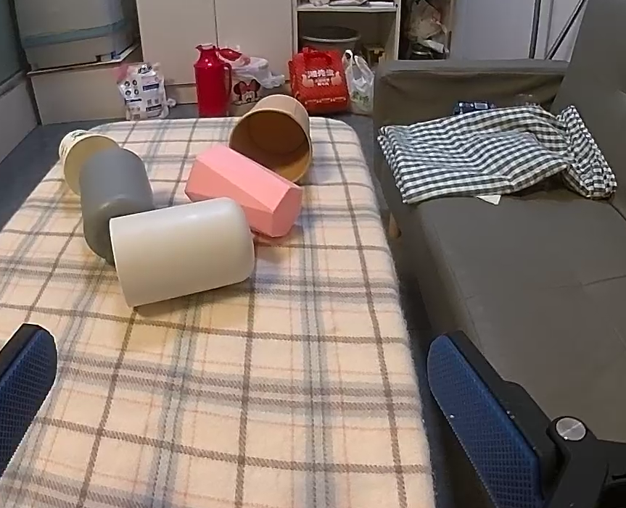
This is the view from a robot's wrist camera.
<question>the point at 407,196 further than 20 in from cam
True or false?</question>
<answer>true</answer>
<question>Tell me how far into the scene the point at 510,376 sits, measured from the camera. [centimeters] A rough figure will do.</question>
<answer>About 53 cm from the camera.</answer>
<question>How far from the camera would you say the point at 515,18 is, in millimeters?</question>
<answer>The point at 515,18 sits about 1372 mm away.</answer>
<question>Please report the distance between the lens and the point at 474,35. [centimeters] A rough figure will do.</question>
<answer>Looks like 174 cm.</answer>
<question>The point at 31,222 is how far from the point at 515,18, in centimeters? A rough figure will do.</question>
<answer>The distance is about 166 cm.</answer>
